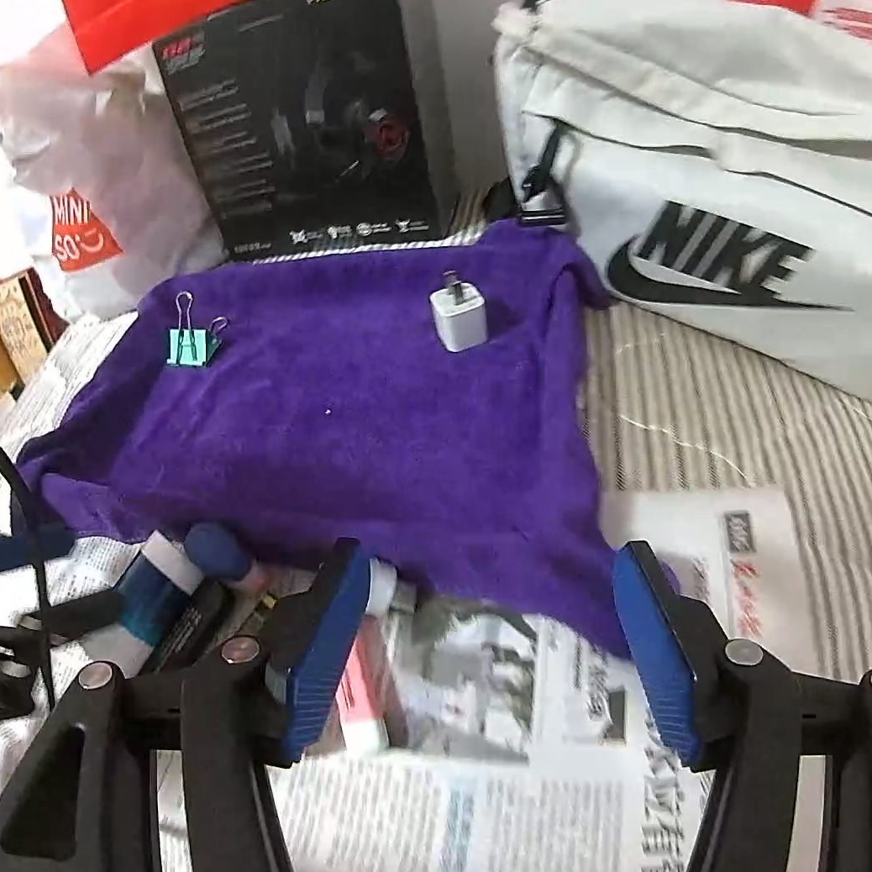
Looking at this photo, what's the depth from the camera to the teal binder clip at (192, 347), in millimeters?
325 millimeters.
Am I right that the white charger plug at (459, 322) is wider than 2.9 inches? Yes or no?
No.
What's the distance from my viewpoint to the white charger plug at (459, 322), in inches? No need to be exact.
12 inches.
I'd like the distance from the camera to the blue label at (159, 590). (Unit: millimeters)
195 millimeters.
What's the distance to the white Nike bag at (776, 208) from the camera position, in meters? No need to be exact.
0.21 meters.
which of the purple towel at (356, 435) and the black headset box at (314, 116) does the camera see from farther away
The black headset box.
